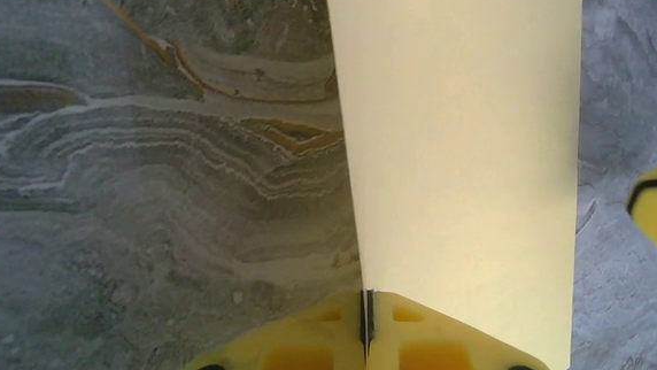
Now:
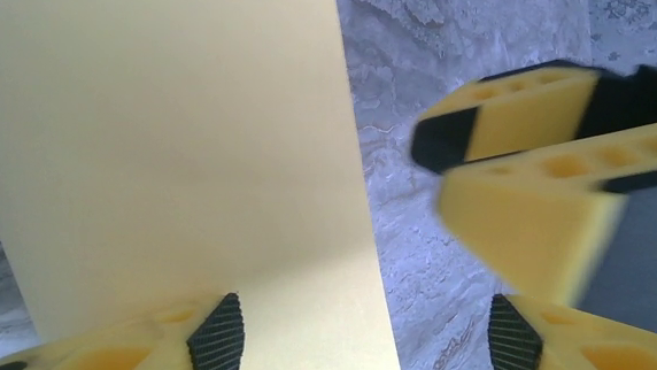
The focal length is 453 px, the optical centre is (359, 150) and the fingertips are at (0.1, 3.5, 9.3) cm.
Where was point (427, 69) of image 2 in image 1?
[652, 93]
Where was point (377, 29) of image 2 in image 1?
[628, 47]
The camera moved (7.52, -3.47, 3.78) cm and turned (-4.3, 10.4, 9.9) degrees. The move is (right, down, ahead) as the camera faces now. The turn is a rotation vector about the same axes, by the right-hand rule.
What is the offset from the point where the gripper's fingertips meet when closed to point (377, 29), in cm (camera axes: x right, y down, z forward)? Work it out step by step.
Same point in image 1: (628, 47)
Lens distortion: small
Without the rotation = (628, 47) rotated by (4.3, -10.4, -9.9) degrees = (509, -15)
Disparity in x = 509 − 377 = 132 px
Pixels from centre = 509 − 359 = 150 px
Depth = (focal length × move right − pixels from centre × move ahead) ÷ disparity = (453 × 7.52 − 150 × 3.78) ÷ 132 = (3406.56 − 567) ÷ 132 = 2839.56 ÷ 132 = 21.5 cm
Right of the camera = (x − centre x) × depth ÷ focal length = (377 − 359) × 21.5 ÷ 453 = 0.9 cm
Down from the camera = (y − centre y) × depth ÷ focal length = (29 − 150) × 21.5 ÷ 453 = -5.7 cm
Offset = (right, down, depth) − fingertips = (0.9, -5.7, 21.5) − (0.1, 3.5, 9.3) = (0.8, -9.2, 12.2) cm
Would the fingertips close on that exact spot? no
